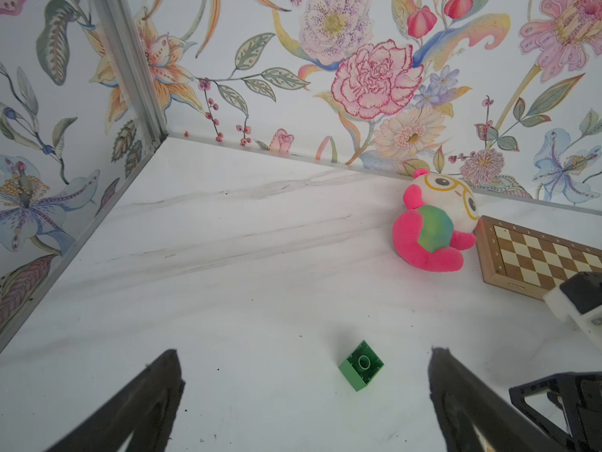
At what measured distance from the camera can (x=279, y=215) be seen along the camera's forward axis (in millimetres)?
446

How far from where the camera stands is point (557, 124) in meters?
0.47

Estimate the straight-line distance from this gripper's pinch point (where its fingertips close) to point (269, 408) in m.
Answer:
0.23

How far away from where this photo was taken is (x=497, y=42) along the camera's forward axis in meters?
0.40

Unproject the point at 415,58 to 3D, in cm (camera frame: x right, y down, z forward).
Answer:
(19.8, -27.1, 42.7)

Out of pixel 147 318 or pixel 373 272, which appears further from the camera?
pixel 373 272

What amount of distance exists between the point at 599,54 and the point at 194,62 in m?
0.68

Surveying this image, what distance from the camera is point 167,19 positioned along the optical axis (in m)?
0.42

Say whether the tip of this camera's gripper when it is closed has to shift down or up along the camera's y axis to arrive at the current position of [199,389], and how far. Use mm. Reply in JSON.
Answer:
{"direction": "down", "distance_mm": 120}

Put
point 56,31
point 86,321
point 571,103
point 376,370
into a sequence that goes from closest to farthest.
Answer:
1. point 376,370
2. point 86,321
3. point 56,31
4. point 571,103

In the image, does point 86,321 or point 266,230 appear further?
point 266,230

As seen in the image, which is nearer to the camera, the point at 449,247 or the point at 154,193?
the point at 449,247

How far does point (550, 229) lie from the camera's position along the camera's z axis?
0.50 m

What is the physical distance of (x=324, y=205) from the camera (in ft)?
1.55

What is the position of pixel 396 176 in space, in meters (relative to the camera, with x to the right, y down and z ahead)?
(0.220, -0.107, 0.576)

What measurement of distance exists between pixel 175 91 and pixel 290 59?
244mm

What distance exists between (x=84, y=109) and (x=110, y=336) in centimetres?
32.9

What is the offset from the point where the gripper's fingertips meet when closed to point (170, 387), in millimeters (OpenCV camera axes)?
(-48, 4, -6)

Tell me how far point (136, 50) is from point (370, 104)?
43.4 cm

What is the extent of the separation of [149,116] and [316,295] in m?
0.47

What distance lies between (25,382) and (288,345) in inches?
10.89

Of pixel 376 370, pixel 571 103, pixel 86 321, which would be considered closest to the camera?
pixel 376 370

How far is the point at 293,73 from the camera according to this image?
0.46 meters

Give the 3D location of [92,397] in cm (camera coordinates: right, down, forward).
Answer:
(-21.7, 16.7, 27.2)

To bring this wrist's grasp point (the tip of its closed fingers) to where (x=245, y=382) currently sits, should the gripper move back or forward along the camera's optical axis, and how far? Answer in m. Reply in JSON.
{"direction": "forward", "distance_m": 0.198}

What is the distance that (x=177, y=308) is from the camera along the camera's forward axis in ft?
1.10

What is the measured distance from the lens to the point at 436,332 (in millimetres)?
352
